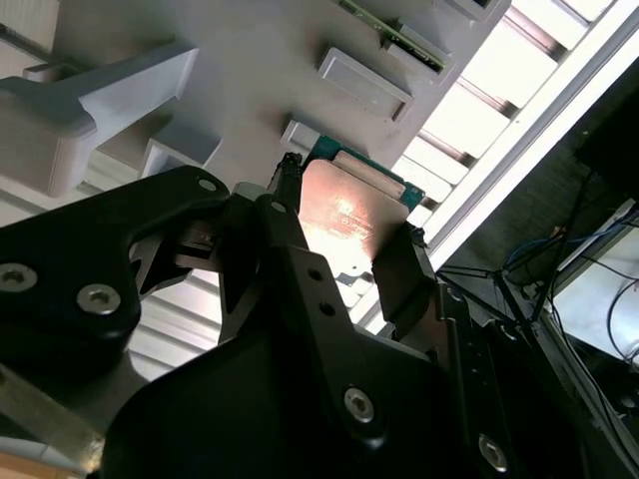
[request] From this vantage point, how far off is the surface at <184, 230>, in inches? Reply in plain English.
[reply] Along the camera's viewing axis, the surface at <184, 230> is 3.9 in out.
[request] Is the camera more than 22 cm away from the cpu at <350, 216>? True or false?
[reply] False.
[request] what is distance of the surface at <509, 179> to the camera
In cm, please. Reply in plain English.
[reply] The depth of the surface at <509, 179> is 27.6 cm.
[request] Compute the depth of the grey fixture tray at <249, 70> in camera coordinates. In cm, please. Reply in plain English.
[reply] From the viewpoint of this photo, the grey fixture tray at <249, 70> is 23.7 cm away.
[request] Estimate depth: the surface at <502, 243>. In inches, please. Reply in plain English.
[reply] The range from the camera to the surface at <502, 243> is 50.9 in.
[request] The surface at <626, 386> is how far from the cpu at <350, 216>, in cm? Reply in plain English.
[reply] From the cpu at <350, 216> to the surface at <626, 386> it is 196.9 cm.
